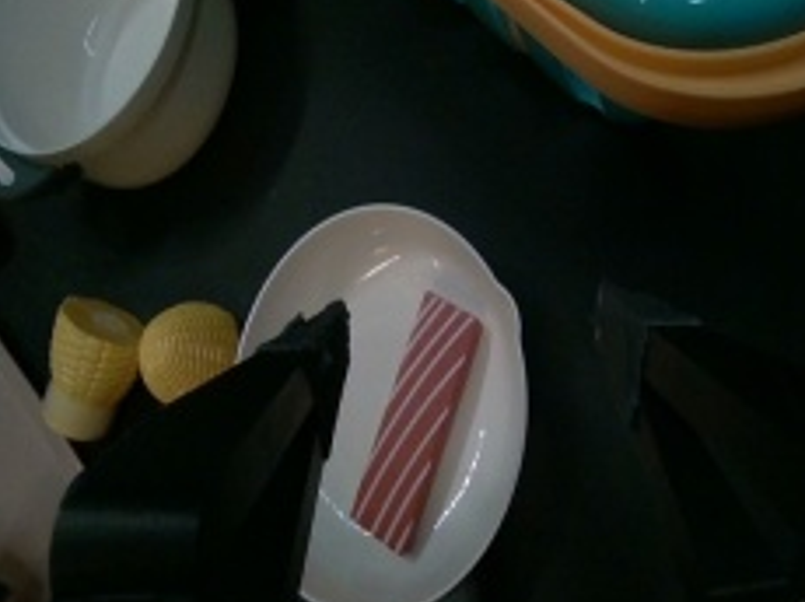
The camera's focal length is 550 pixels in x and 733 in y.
Can I get the width of the red striped strip at (x=425, y=421)? A rough figure will do.
1 in
depth of the red striped strip at (x=425, y=421)
A rough figure will do.
8 in
